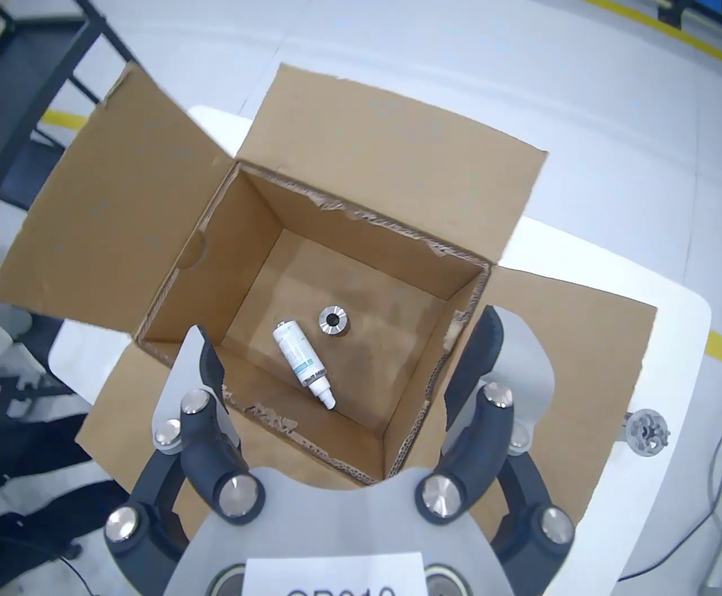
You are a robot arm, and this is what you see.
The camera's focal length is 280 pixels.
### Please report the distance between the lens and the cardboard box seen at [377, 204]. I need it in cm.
Roughly 29.0 cm.

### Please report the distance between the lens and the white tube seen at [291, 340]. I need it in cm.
Roughly 39.0 cm.

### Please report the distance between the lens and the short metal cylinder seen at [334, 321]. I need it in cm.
Roughly 39.5 cm.

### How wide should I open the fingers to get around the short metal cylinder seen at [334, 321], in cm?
Roughly 4.2 cm.

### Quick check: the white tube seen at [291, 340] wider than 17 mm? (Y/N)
Y.

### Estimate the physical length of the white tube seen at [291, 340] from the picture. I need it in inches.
Roughly 5.4 in.

